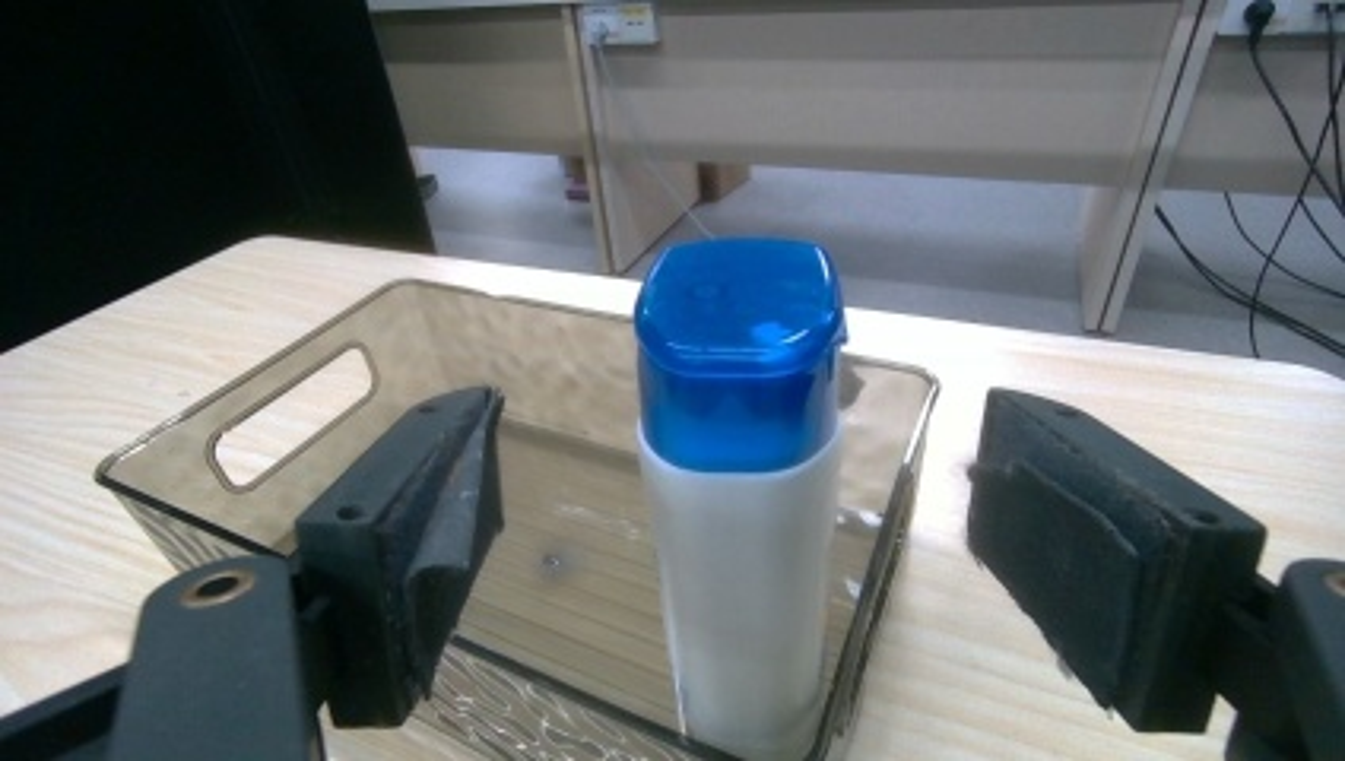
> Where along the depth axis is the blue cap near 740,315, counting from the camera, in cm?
roughly 10.0 centimetres
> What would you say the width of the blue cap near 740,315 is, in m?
roughly 0.028 metres
